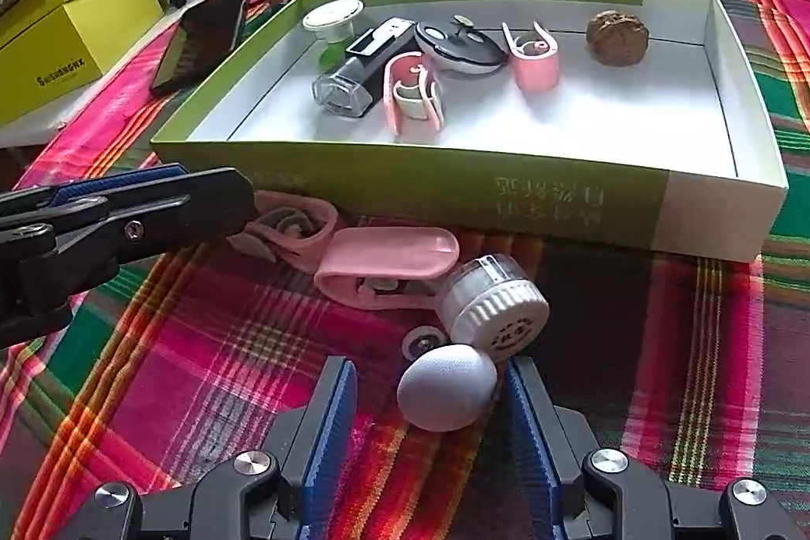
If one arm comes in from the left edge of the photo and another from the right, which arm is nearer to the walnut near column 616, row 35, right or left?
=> right
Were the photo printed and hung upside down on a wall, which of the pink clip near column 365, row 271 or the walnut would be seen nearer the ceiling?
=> the pink clip
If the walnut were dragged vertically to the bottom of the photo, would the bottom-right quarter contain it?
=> yes
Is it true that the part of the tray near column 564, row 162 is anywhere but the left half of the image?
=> yes
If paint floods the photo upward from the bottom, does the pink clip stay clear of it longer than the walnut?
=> no
